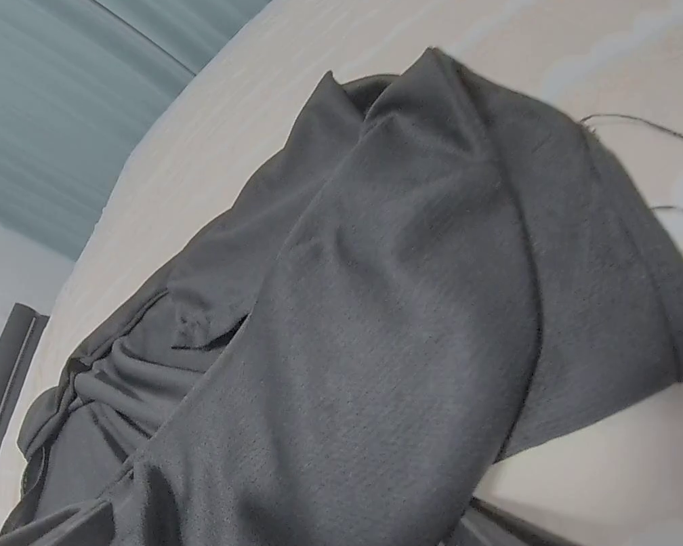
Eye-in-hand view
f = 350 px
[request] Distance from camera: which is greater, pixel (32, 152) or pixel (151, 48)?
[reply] pixel (32, 152)
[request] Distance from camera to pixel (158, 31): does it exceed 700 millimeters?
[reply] yes
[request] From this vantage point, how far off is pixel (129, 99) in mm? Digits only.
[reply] 1322
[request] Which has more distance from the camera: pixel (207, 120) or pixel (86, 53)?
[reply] pixel (86, 53)
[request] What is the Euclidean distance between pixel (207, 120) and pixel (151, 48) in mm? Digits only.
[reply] 1111
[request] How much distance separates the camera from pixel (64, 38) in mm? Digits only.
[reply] 1024
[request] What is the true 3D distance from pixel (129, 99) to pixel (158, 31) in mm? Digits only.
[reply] 354
